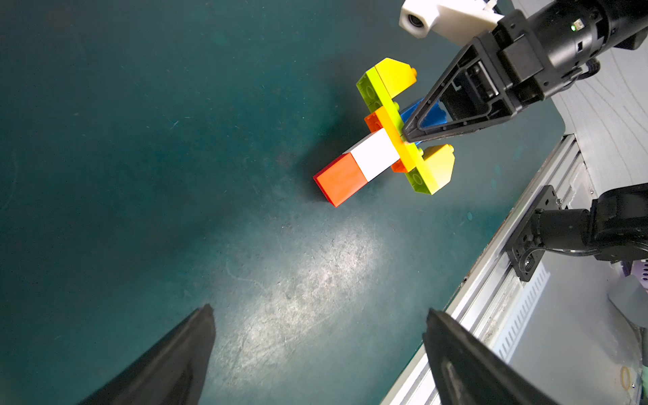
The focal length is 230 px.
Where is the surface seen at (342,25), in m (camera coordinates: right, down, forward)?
(0.025, -0.190, 0.270)

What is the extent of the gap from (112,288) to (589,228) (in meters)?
0.56

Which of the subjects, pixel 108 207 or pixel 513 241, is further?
pixel 513 241

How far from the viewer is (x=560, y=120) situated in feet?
1.65

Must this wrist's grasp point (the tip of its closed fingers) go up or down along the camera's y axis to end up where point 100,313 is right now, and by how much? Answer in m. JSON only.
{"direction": "down", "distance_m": 0.024}

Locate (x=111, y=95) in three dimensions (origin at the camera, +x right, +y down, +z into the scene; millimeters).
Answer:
(-157, -71, 170)

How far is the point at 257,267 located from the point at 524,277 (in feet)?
1.36

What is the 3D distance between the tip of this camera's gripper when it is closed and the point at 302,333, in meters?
0.13

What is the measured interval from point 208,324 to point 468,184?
36.9cm

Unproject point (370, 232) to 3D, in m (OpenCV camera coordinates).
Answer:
(0.055, 0.038, 0.254)

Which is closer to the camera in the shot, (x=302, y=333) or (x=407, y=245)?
(x=302, y=333)

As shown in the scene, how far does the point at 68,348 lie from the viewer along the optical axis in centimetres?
14.5

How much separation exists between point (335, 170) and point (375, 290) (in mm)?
133

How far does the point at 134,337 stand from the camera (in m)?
0.16

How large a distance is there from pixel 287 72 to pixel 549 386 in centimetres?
60.0

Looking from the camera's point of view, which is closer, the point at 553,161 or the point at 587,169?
the point at 553,161

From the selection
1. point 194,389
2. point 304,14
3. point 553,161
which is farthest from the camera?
point 553,161

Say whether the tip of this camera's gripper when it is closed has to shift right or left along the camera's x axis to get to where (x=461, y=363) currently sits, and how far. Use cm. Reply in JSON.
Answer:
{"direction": "right", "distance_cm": 4.8}

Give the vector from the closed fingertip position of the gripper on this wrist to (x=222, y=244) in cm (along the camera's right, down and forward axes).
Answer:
(-8.3, -1.3, 9.5)

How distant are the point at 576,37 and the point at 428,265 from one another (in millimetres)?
231

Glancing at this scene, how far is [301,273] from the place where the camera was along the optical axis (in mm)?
215

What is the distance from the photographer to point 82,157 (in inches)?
6.25

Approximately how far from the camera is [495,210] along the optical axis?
1.186 ft

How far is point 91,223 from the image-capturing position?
0.515 ft

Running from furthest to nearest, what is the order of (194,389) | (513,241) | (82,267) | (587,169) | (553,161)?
(587,169), (553,161), (513,241), (82,267), (194,389)

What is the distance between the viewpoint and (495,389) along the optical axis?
2.46 inches

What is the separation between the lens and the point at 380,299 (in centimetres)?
25.0
